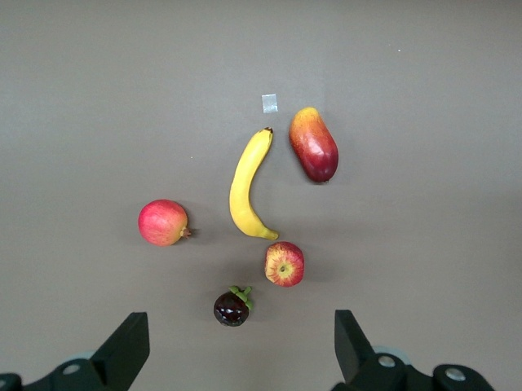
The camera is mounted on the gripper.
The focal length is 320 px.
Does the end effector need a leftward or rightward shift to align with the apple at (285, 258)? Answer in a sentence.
Compared with the jaws, the apple at (285, 258) is off to the right.
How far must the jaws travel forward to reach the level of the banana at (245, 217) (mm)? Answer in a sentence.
The approach depth from the fingertips to the banana at (245, 217) is about 364 millimeters.
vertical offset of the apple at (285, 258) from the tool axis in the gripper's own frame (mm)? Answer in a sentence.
The TCP, moving up or down in gripper coordinates to center on the apple at (285, 258), needs to go 62 millimeters down.
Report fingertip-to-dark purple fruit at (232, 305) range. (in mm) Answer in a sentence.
The distance separating the dark purple fruit at (232, 305) from the fingertips is 386 millimeters.
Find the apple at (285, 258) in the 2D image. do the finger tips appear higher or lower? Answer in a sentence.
In the 2D image, the finger tips appear lower than the apple at (285, 258).
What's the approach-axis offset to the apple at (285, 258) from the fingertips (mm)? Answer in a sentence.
Projected onto the approach axis, the distance from the fingertips to the apple at (285, 258) comes to 334 millimeters.
